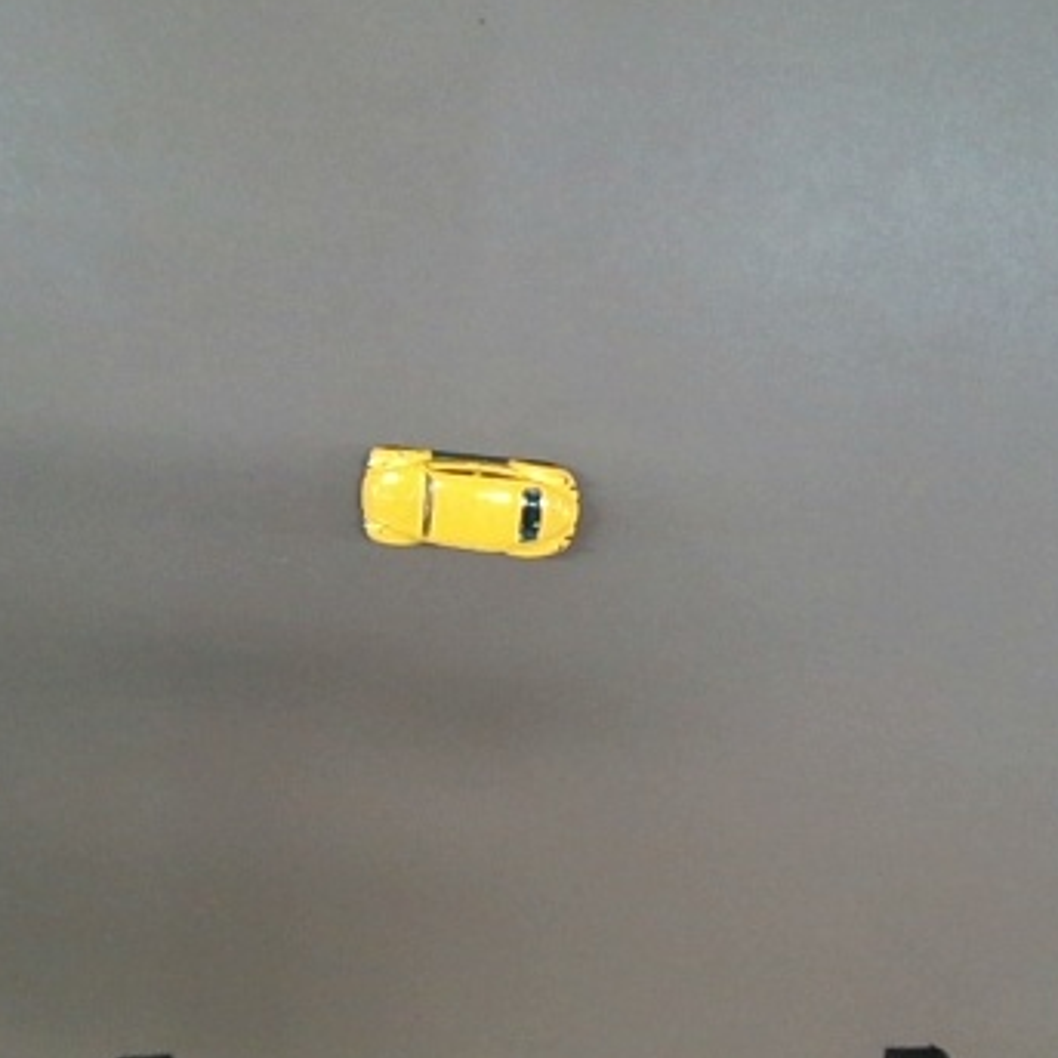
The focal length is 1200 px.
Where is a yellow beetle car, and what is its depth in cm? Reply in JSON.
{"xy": [427, 498], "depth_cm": 55.7}
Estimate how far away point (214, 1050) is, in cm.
68.8
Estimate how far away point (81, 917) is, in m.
0.672
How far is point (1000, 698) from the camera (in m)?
0.602
